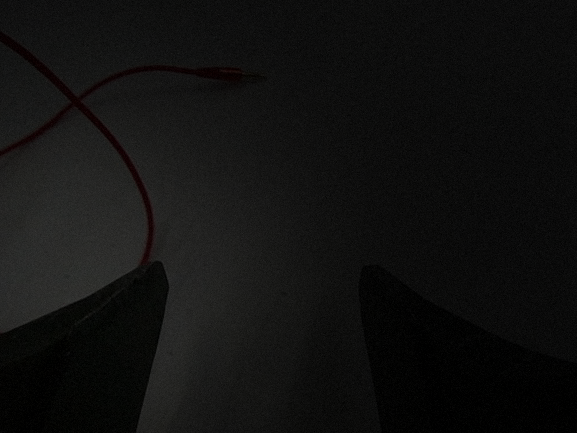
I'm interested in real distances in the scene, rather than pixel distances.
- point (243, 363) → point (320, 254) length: 5.7 centimeters
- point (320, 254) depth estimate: 20.4 centimeters
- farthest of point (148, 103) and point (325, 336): point (148, 103)
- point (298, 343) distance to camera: 18.5 centimeters
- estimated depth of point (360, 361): 18.1 centimeters
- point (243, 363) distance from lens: 18.2 centimeters
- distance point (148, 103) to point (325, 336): 15.9 centimeters
